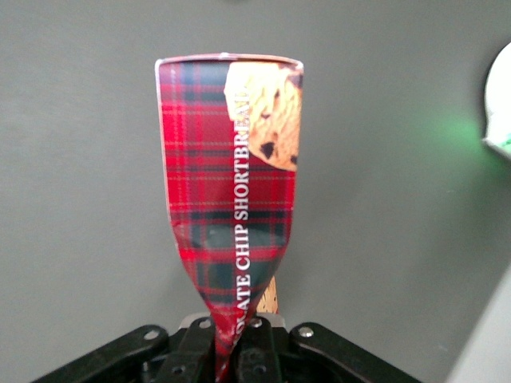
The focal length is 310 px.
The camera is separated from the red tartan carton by 3.5 in.
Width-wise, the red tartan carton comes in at 1.5 in.
